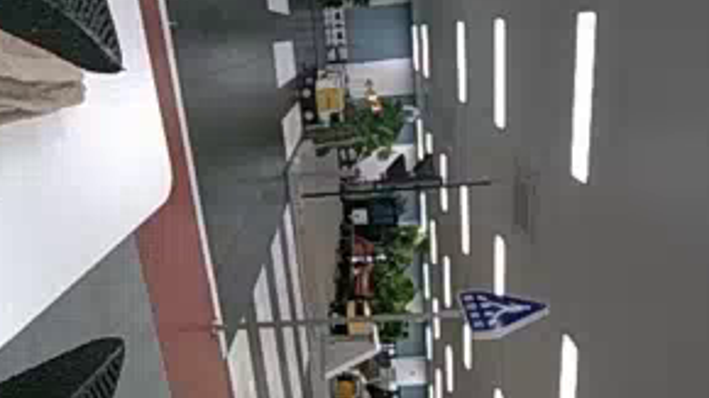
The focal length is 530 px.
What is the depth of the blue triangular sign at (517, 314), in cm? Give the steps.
Actual size ≈ 45.7 cm
Opposite edges: (465, 314), (546, 314)
Size in the image = 546 - 465 = 81 px
Depth = focal length · actual size / size in the image = 530 · 45.7 / 81 = 299.0 cm
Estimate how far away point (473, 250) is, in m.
8.550
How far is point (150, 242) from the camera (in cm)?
252.9
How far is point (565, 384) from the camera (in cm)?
475.5
